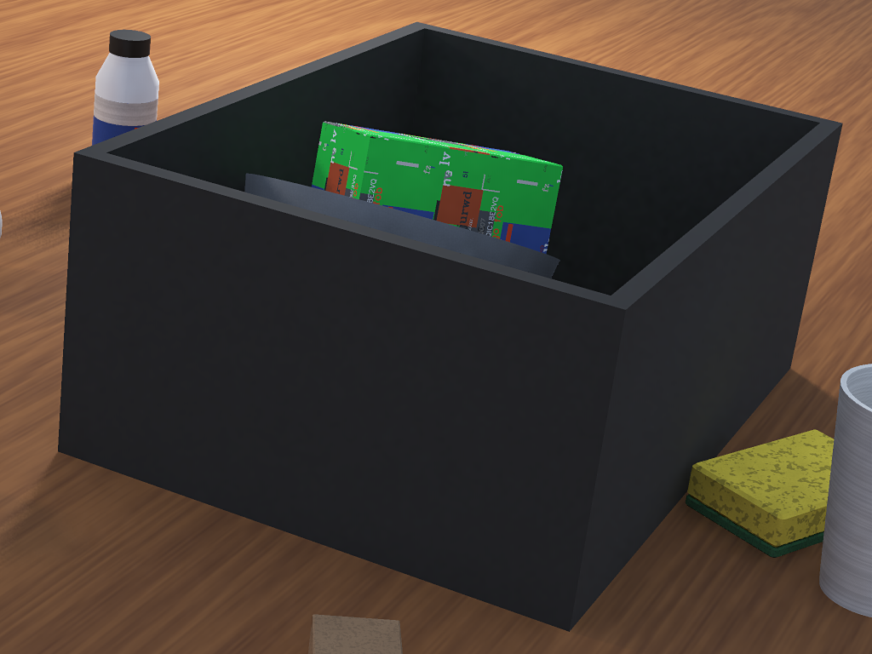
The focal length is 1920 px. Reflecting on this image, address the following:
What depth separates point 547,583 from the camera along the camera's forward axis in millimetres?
928

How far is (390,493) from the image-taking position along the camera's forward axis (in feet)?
3.122

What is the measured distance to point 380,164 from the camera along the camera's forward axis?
102.0cm

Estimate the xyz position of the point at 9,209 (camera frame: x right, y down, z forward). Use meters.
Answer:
(-0.303, -0.084, 1.365)

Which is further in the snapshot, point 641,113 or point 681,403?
point 641,113

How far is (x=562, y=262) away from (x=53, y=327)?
0.348 metres

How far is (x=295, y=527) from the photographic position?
0.983m

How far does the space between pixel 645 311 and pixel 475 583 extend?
6.41 inches

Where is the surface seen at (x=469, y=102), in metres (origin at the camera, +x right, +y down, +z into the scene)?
(0.023, -0.152, 1.301)

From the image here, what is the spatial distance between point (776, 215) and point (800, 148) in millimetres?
62

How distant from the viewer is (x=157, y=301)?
0.977 meters

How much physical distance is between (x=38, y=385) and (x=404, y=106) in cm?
34.0

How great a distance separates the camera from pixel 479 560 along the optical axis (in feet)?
3.087

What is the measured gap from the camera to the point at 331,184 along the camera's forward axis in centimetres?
105.0

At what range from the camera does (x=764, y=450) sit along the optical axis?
1088mm

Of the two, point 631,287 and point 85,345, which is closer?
point 631,287

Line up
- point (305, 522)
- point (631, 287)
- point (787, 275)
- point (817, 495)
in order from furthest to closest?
point (787, 275)
point (817, 495)
point (305, 522)
point (631, 287)
